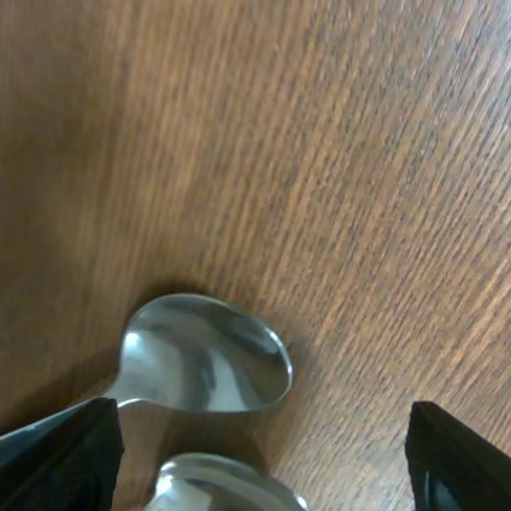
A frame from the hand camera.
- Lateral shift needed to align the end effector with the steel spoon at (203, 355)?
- 17 millimeters left.
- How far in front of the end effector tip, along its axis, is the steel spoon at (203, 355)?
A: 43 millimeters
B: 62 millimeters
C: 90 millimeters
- A
